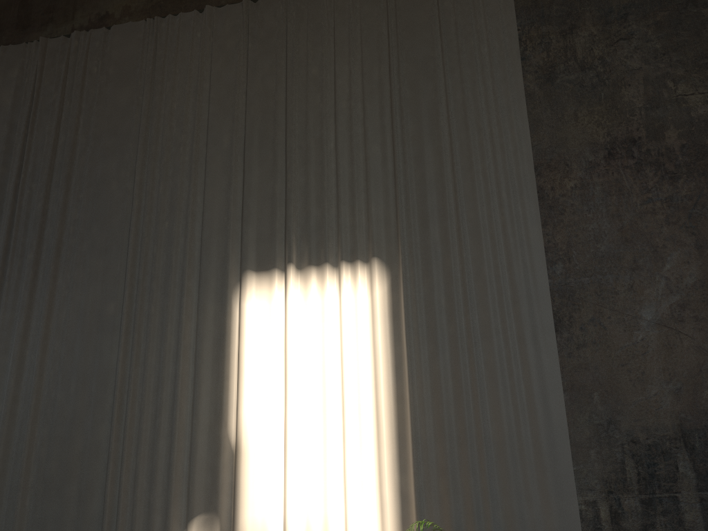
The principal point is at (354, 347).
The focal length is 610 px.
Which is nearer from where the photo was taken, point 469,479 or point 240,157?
point 469,479

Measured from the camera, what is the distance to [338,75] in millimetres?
8009

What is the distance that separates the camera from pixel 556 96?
24.7 ft

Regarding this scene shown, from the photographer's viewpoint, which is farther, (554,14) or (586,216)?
(554,14)

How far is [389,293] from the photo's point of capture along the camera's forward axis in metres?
7.06

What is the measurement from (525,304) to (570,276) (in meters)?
0.67

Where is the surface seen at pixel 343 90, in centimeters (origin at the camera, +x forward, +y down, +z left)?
(794, -335, 13)

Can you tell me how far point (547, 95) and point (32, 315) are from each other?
7.15 m

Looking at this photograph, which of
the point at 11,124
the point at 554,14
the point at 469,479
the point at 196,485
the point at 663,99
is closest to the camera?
the point at 469,479

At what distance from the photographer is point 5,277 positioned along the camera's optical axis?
26.9 ft

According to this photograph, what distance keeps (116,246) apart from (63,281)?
0.83m

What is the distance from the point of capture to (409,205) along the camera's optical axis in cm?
728

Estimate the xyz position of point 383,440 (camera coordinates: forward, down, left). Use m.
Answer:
(6.52, 0.99, -0.32)

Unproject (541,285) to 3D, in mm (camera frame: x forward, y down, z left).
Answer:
(6727, -684, -2078)

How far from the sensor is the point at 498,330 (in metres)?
6.67

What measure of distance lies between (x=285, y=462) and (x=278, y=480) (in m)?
0.20

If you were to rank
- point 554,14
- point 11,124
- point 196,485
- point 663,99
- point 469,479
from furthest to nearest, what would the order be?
point 11,124, point 554,14, point 663,99, point 196,485, point 469,479

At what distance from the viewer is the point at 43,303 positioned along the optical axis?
785 centimetres

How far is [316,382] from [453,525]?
2156 millimetres

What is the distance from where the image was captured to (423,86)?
7.72m

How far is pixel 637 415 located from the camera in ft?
20.7

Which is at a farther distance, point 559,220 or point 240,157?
point 240,157

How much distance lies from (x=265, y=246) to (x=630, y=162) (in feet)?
14.6
